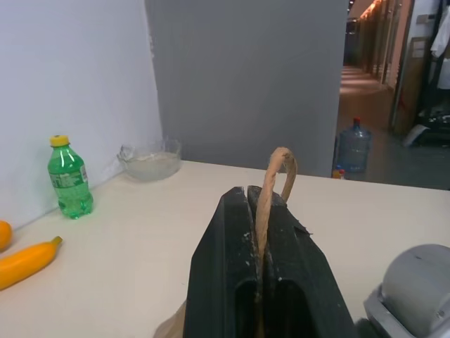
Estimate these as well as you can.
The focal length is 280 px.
Lengthwise, the bottle at (66, 165) comes in at around 16 cm.
Relative to the camera, the bottle at (66, 165) sits at a depth of 50 cm.
